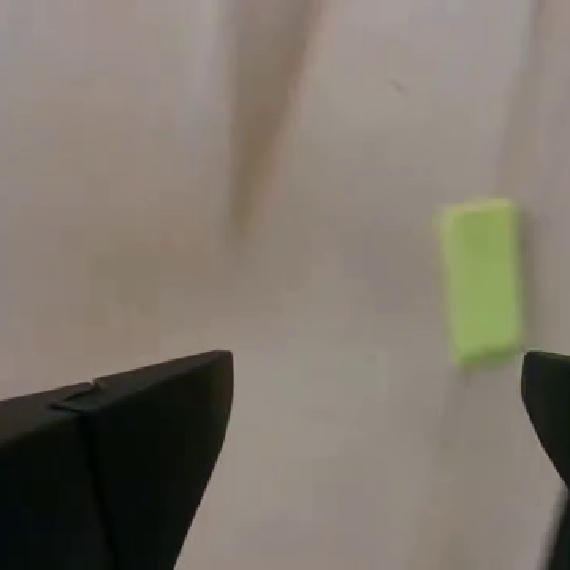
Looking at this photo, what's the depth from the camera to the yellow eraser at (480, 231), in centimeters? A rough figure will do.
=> approximately 16 cm
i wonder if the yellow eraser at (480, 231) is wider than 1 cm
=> yes
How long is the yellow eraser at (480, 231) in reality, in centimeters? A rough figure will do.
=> approximately 5 cm
